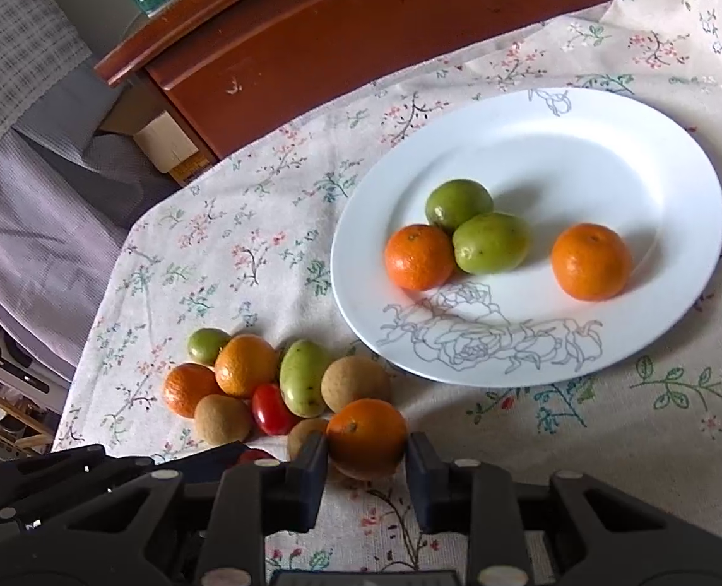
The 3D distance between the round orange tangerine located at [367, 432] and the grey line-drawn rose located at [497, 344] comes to 71 millimeters.
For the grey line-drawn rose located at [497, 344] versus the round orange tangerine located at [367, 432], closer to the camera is the round orange tangerine.
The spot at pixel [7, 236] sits 504 millimeters from the camera.
